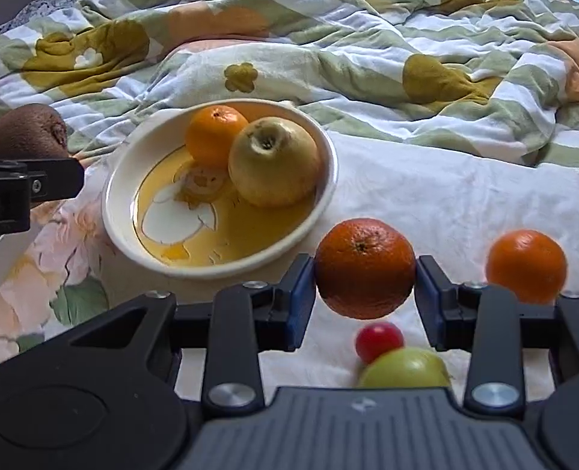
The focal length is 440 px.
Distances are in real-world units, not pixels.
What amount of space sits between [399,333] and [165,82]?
0.72 metres

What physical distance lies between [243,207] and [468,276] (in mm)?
181

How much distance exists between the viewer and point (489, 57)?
75.8 centimetres

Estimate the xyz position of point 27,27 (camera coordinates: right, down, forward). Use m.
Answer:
(-0.674, -0.465, 0.884)

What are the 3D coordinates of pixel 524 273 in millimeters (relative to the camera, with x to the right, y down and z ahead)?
(146, 29, 256)

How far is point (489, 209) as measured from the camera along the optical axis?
0.33m

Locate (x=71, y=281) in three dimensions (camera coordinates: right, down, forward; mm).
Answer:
(-181, 44, 341)

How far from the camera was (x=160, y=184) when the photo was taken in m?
0.39

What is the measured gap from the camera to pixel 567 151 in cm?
60.6

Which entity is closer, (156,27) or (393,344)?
(393,344)

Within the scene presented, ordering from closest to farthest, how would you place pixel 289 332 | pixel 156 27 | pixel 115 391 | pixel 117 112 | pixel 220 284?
pixel 115 391 → pixel 289 332 → pixel 220 284 → pixel 117 112 → pixel 156 27

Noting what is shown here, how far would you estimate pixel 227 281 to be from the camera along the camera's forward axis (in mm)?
323

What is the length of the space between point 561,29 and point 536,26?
59 millimetres

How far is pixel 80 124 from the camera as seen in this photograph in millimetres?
801

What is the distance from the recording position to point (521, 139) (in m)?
0.57

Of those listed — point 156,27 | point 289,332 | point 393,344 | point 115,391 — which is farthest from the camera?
point 156,27

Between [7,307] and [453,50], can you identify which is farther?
[453,50]

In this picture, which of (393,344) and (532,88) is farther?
(532,88)

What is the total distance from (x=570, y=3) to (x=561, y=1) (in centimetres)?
3.7

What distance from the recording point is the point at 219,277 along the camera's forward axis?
0.32 metres

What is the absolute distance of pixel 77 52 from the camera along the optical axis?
35.36 inches

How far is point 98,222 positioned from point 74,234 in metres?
0.03

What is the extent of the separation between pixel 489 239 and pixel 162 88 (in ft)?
2.23
